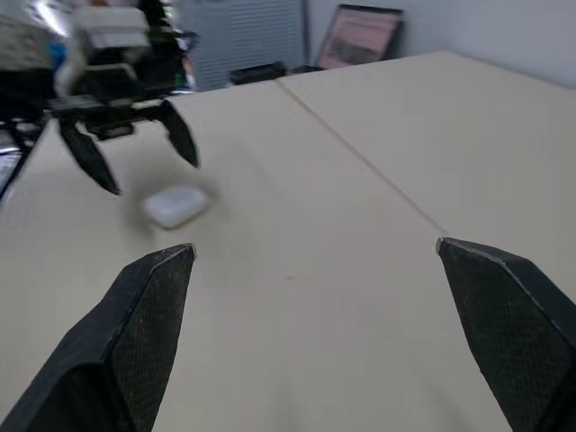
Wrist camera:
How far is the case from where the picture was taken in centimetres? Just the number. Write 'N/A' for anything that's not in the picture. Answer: 36.6
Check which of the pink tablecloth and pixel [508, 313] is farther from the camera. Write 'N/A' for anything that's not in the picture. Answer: N/A
